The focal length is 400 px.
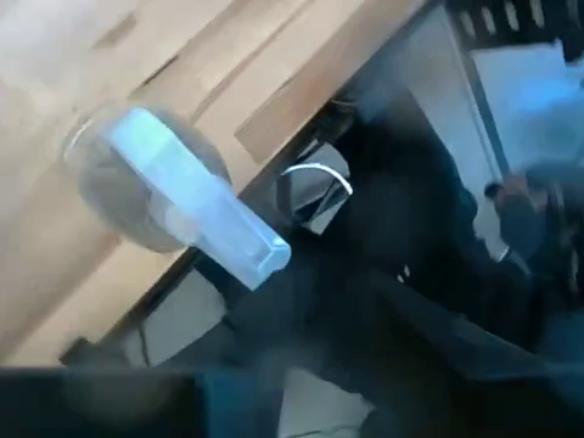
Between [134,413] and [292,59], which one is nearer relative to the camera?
[134,413]

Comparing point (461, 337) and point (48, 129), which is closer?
point (461, 337)

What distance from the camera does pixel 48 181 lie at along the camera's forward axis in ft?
1.035

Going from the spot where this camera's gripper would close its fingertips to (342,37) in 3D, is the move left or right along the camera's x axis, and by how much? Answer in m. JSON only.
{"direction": "right", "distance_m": 0.043}

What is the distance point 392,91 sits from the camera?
0.478m

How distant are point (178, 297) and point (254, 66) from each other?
0.242m

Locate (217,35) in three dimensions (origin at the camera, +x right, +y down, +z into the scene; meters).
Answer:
(-0.067, -0.165, 0.356)

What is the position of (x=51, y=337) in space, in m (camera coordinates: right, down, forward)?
(-0.211, 0.104, 0.344)

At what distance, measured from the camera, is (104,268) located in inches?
13.92

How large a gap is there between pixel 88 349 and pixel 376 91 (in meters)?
0.409

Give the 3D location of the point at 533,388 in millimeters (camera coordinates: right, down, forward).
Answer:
(27, 19, 43)

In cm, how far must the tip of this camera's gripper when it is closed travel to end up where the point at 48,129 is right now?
29.6

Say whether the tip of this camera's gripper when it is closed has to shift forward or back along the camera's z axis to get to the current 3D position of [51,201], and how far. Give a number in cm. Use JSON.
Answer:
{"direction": "forward", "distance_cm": 21.1}

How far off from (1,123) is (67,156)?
1.87 inches

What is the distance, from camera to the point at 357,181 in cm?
48.2

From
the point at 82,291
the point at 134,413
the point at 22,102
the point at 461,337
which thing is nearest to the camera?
the point at 134,413

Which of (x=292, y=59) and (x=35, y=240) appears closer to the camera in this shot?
(x=35, y=240)

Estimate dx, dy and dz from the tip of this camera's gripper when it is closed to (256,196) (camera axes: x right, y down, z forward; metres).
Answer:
(-0.049, -0.044, 0.306)

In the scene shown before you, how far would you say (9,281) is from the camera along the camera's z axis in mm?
317

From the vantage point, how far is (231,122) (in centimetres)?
38.3

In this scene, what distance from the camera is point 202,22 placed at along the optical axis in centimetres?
34.6

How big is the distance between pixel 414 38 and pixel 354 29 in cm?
9.3

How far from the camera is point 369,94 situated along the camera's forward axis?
46.1 centimetres

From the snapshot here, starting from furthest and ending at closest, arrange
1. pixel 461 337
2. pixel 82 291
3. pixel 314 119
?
pixel 314 119
pixel 82 291
pixel 461 337

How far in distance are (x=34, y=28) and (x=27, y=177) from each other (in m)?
0.110

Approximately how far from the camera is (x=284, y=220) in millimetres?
441

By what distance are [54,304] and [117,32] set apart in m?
0.234
